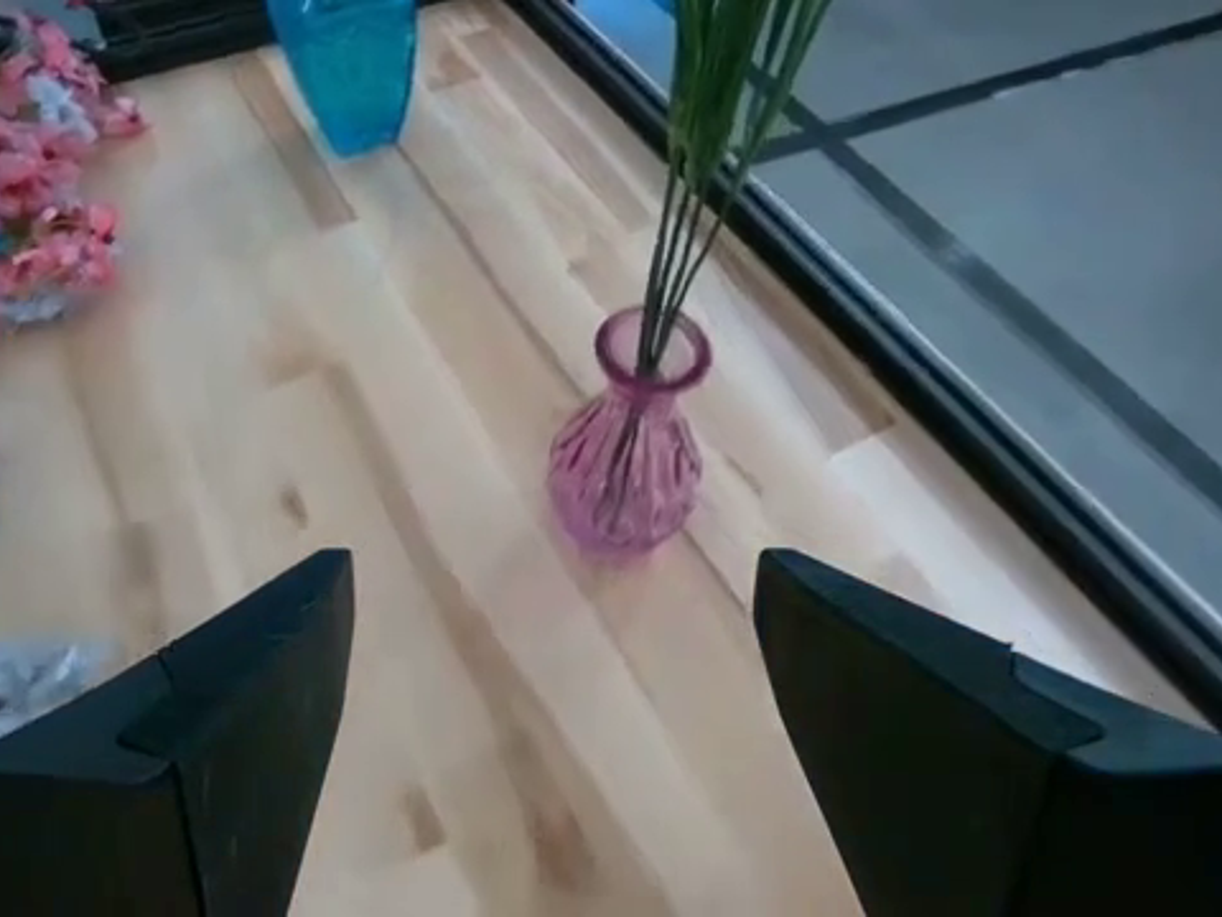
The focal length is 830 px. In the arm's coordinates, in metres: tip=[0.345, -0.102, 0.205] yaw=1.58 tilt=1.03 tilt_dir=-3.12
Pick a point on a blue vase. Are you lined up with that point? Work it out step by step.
Blue vase: pixel (344, 62)
Going straight down, the gripper lands at: (543, 892)
Gap right in the image ≈ -0.095 m
Gap up in the image ≈ 0.391 m
Image right, in the arm's axes = (cos(yaw), sin(yaw)) = (cos(1.58), sin(1.58)) = (-0.009, 1.000)
Image up, in the arm's axes = (-sin(yaw), cos(yaw)) = (-1.000, -0.009)
Move = gap right × image right + gap up × image up = -0.095 × (-0.009, 1.000) + 0.391 × (-1.000, -0.009) = (-0.390, -0.099) m
Target = tip + move = (0.345, -0.102) + (-0.390, -0.099) = (-0.045, -0.201) m
Length of the move = √((-0.390)² + (-0.099)²) = 0.402 m
Lined up (within 0.02 m)? 0.402 ≥ 0.02, so no
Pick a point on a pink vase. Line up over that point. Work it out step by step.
Pink vase: pixel (627, 459)
Going straight down, the gripper lands at: (543, 892)
Gap right in the image ≈ 0.033 m
Gap up in the image ≈ 0.126 m
Image right, in the arm's axes = (cos(yaw), sin(yaw)) = (cos(1.58), sin(1.58)) = (-0.009, 1.000)
Image up, in the arm's axes = (-sin(yaw), cos(yaw)) = (-1.000, -0.009)
Move = gap right × image right + gap up × image up = 0.033 × (-0.009, 1.000) + 0.126 × (-1.000, -0.009) = (-0.126, 0.032) m
Target = tip + move = (0.345, -0.102) + (-0.126, 0.032) = (0.219, -0.070) m
Length of the move = √((-0.126)² + 0.032²) = 0.130 m
Lined up to begin with (within 0.02 m)? 0.130 ≥ 0.02, so no
